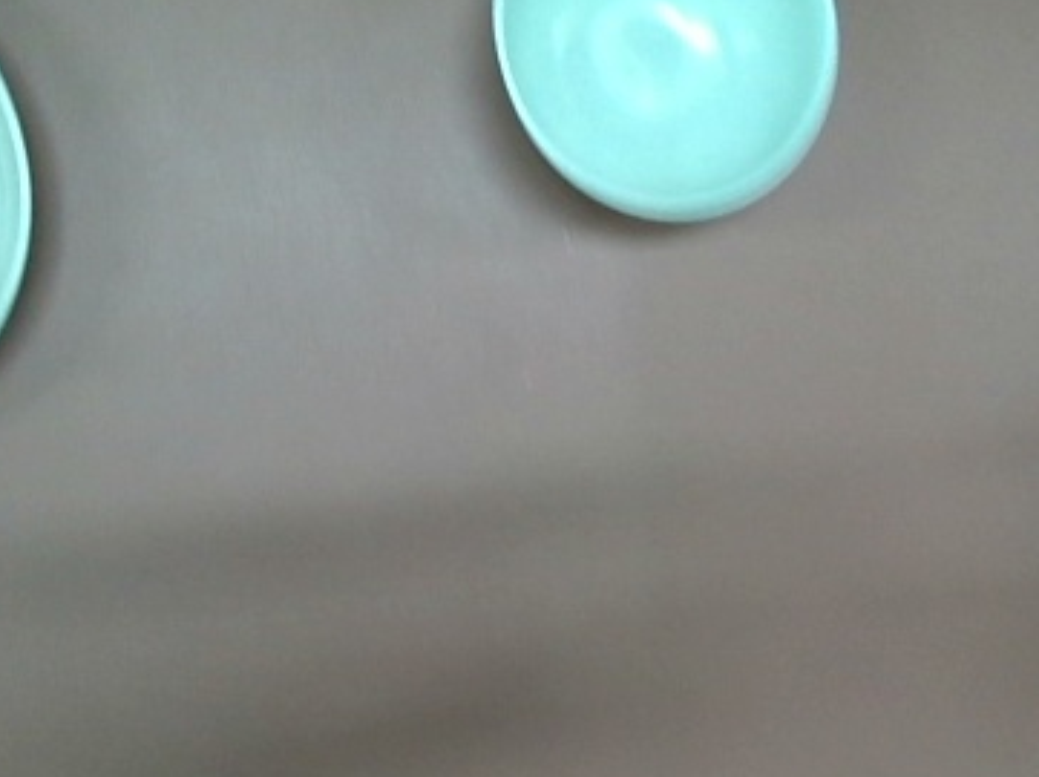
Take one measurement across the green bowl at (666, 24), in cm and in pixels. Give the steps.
Actual size ≈ 13.6 cm
Opposite edges: (493, 34), (838, 34)
Size in pixels = 838 − 493 = 345 px
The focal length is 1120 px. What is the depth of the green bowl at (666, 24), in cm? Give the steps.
Distance from the camera = focal length × actual size ÷ size in pixels = 1120 × 13.6 ÷ 345 = 44.2 cm
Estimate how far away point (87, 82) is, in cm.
42.4
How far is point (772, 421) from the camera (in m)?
0.512
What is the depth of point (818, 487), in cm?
52.3
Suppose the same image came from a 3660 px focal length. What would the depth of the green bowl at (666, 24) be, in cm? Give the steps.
Distance from the camera = focal length × actual size ÷ size in pixels = 3660 × 13.6 ÷ 345 = 144.3 cm
